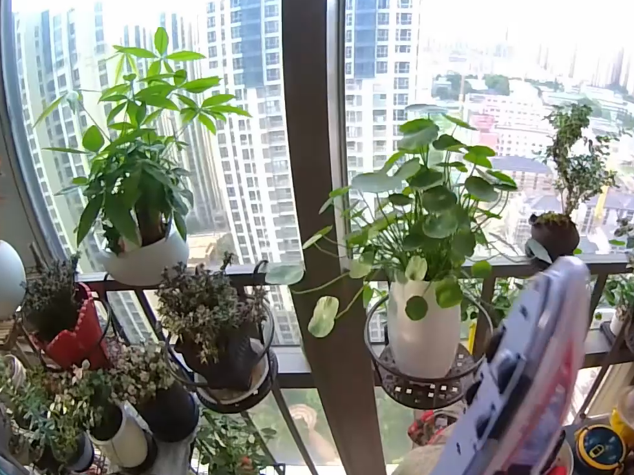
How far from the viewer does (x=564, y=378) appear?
145 mm

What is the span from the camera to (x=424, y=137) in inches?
15.96

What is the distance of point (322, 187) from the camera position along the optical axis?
24.82 inches

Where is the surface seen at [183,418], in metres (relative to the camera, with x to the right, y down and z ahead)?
(-0.317, 0.368, 0.773)

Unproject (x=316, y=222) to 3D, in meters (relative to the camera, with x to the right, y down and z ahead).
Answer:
(-0.002, -0.024, 0.655)

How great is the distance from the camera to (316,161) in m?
0.609

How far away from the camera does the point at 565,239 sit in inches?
23.99

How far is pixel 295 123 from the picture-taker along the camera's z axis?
0.584 meters

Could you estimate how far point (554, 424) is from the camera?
0.502 feet

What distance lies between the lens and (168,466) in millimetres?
715

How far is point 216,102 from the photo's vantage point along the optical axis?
0.638m
